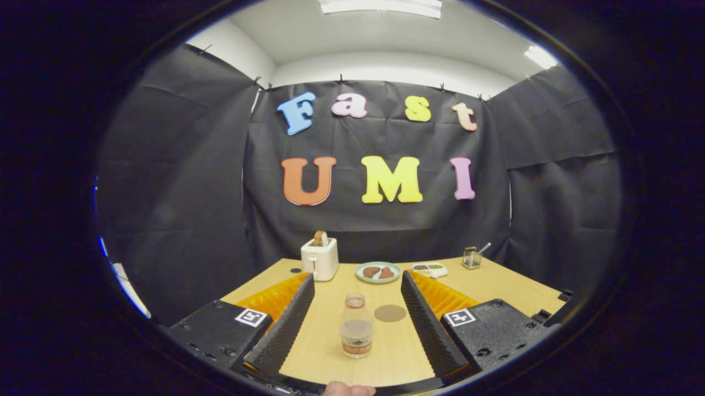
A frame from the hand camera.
what is distance of the round brown coaster at (390,313) to the camera
(in cm) No need to be exact. Just the number.
=> 42
Is distance camera to the plate at (377,273) smaller than 50 cm?
=> No
In terms of distance from the camera, does the spot at (393,203) exceed the small white tray at (430,269)?
=> Yes
Ranking the white toaster at (320,258) and the spot at (311,140) by distance from the camera, which comes out farther?
=> spot at (311,140)
What depth does the camera see the spot at (390,88) at? (in cm) No need to be exact. Just the number.
=> 105
How far does the spot at (338,82) lie from the point of view of this shot? (in cm) No need to be exact. Just the number.
=> 106
